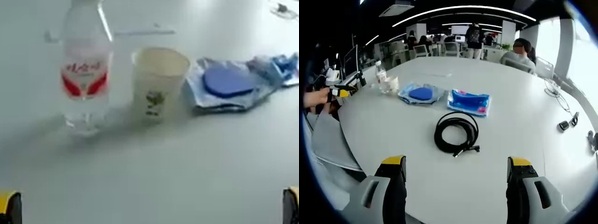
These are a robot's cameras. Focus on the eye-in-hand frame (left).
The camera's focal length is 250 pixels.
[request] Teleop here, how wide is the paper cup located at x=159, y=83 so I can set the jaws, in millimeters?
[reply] ~59 millimeters
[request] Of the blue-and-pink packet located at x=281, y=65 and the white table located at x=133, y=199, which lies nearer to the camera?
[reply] the white table
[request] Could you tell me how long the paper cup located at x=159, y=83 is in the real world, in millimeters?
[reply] ~94 millimeters
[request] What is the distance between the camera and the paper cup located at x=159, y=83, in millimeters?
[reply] ~279 millimeters
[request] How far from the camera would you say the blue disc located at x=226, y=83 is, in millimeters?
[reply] ~403 millimeters
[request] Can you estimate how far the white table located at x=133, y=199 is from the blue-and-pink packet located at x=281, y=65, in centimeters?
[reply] ~42.1 centimeters
